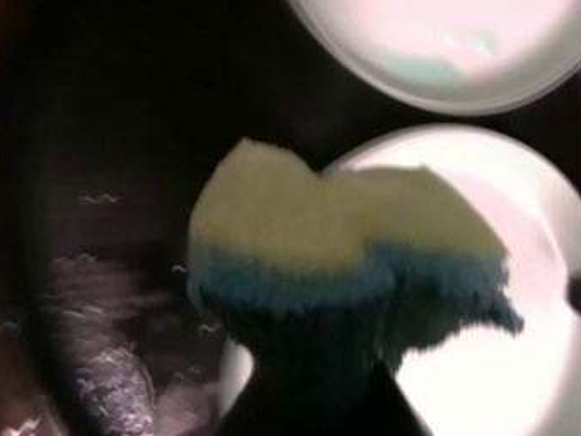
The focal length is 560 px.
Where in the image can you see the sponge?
(343, 242)

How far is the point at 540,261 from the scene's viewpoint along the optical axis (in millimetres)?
260

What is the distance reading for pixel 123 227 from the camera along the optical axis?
199mm

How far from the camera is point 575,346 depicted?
272 mm

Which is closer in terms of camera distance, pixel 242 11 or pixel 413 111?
pixel 242 11

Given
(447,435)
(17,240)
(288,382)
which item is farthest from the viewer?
(447,435)

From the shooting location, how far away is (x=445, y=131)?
23.2 cm

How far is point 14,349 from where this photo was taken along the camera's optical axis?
0.19 meters

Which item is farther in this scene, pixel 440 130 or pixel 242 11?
pixel 440 130

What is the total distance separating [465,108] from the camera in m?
0.23

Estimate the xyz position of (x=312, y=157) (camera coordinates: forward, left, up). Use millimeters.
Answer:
(220, -9, 24)

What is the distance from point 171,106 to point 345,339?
0.14 m

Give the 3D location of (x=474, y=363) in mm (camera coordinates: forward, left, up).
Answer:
(255, -85, -67)

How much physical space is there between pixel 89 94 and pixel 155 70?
0.079 feet

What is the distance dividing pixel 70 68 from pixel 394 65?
0.399 feet

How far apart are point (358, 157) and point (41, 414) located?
0.481 ft

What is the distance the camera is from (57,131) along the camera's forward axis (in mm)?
188

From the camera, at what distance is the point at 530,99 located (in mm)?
236
